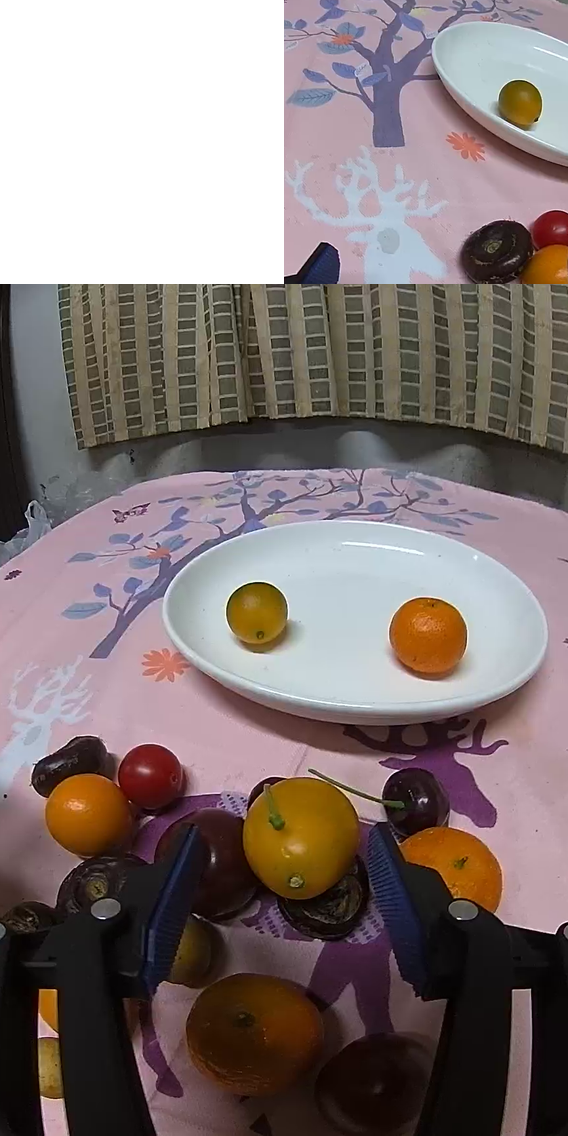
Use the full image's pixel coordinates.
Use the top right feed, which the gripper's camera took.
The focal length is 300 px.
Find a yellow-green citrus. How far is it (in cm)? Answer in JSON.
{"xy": [519, 102], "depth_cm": 24.1}
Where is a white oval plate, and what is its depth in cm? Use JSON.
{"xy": [467, 79], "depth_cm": 29.7}
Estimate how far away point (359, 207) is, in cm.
18.1
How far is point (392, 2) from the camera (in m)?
0.396
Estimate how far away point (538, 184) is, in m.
0.227
